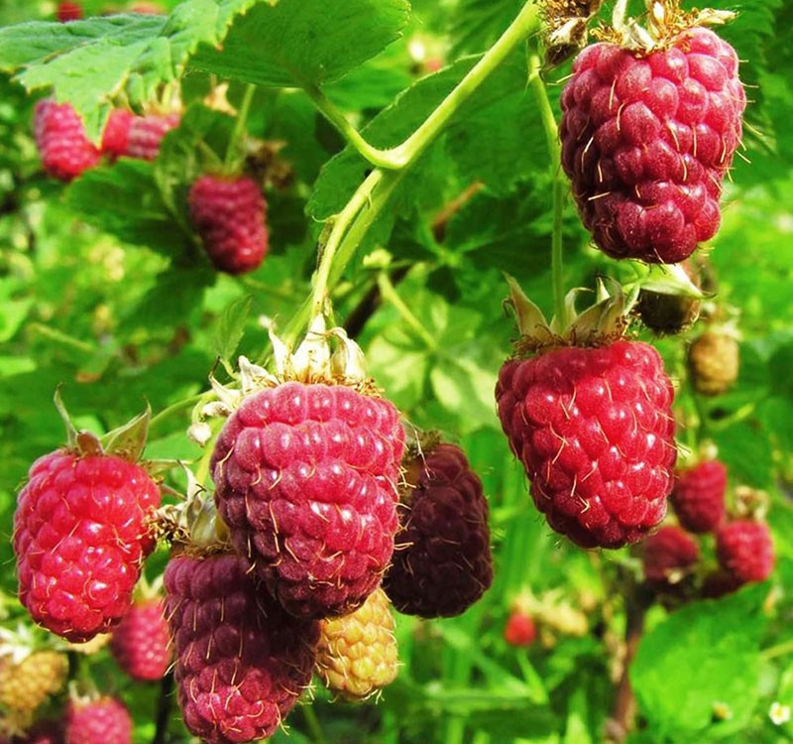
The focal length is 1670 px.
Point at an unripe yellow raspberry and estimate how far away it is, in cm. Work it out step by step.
Position in the image: (359, 650)
Edge pixels: (342, 696), (382, 589)
Size in pixels = √((382 − 342)² + (696 − 589)²) = 114 px
Physical size ≈ 1.3 cm
Depth = focal length × physical size / size in pixels = 1670 × 1.3 / 114 = 19.0 cm
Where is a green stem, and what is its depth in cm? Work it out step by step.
Position in the image: (556, 184)
Edge pixels: (538, 55), (564, 326)
Size in pixels = √((564 − 538)² + (326 − 55)²) = 272 px
Physical size ≈ 3.0 cm
Depth = focal length × physical size / size in pixels = 1670 × 3.0 / 272 = 18.4 cm
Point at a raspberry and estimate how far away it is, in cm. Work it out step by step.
Position in the image: (312, 491)
Edge pixels: (298, 382), (326, 616)
Size in pixels = √((326 − 298)² + (616 − 382)²) = 236 px
Physical size ≈ 2.3 cm
Depth = focal length × physical size / size in pixels = 1670 × 2.3 / 236 = 16.3 cm
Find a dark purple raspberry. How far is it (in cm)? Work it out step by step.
Position in the image: (652, 143)
Edge pixels: (632, 256), (676, 36)
Size in pixels = √((676 − 632)² + (256 − 36)²) = 224 px
Physical size ≈ 2.2 cm
Depth = focal length × physical size / size in pixels = 1670 × 2.2 / 224 = 16.4 cm
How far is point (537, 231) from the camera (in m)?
0.244
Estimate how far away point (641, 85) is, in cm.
16.2
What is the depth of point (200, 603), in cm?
17.7
